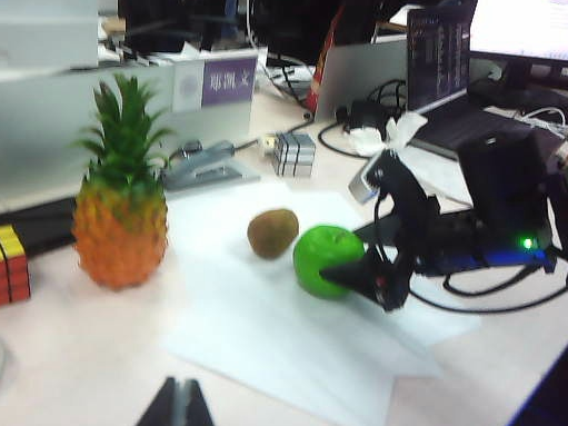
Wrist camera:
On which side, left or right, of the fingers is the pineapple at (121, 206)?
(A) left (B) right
A

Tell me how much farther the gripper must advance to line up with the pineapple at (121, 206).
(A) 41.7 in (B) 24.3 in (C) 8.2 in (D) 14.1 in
D

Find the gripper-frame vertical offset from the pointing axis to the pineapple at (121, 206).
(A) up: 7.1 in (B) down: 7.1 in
B

